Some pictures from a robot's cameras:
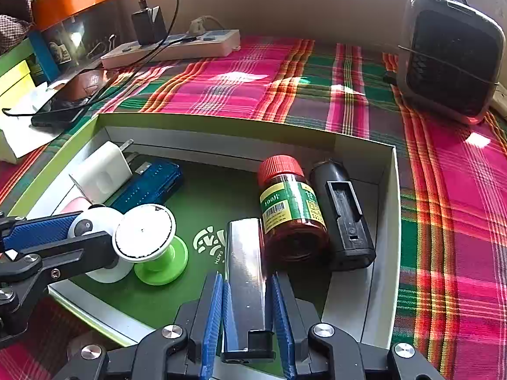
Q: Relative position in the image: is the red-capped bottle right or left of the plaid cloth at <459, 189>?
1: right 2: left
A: 2
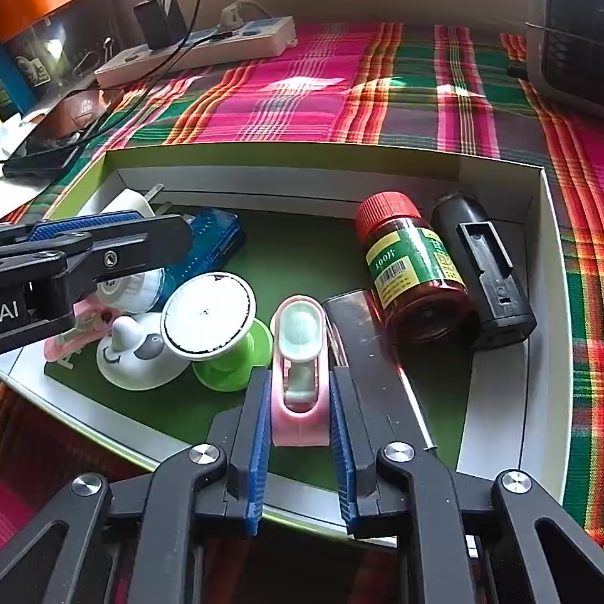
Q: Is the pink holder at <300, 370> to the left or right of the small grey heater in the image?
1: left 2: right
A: 1
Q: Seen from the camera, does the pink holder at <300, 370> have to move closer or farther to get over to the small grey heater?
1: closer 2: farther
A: 2
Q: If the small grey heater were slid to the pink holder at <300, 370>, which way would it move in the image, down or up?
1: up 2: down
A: 2
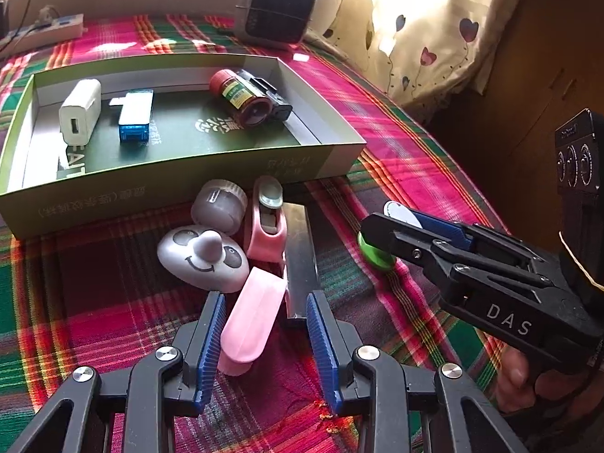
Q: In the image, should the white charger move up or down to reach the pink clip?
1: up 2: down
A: 2
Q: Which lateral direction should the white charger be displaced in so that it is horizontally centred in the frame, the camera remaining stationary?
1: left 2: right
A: 2
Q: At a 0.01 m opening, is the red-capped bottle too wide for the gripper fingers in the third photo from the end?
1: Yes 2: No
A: 1
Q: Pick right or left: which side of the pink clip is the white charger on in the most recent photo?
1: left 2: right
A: 1
